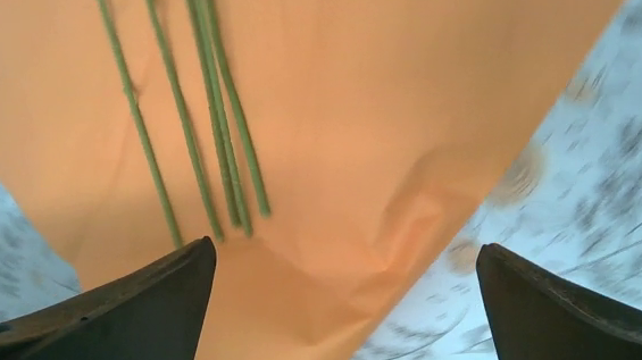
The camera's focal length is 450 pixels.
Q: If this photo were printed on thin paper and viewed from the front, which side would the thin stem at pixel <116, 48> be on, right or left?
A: left
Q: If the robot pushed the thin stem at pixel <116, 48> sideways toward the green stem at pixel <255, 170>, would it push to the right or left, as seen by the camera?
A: right
